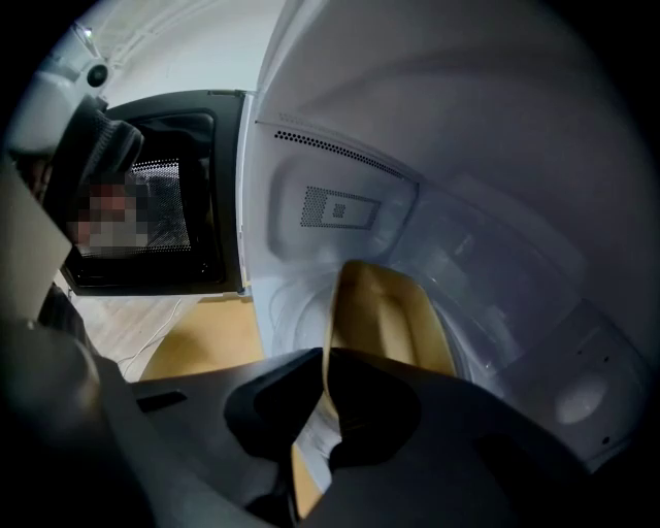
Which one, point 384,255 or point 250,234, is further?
point 384,255

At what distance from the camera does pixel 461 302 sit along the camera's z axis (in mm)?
218

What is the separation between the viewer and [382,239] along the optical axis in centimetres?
27.8

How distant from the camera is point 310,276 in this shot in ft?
0.729

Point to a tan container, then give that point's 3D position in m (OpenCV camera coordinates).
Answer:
(386, 309), at (0.068, 0.048, 0.178)

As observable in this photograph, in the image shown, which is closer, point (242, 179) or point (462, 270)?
point (242, 179)

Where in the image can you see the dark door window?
(154, 207)

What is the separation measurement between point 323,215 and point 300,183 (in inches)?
2.38

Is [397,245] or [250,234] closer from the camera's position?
[250,234]

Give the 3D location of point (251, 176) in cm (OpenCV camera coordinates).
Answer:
(-6.9, -8.2, 11.7)

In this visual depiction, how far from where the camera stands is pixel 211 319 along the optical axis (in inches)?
7.02

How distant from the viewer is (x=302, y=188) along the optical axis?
0.161 metres

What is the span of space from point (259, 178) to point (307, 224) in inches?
3.58

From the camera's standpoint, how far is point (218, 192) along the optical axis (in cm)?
12.2

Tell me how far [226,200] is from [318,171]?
3.91 inches

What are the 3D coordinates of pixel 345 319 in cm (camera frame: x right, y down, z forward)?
(1.7, 5.1, 15.7)

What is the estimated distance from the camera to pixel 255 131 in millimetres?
94

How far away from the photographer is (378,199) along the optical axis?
227 mm

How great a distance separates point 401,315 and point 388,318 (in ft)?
0.071
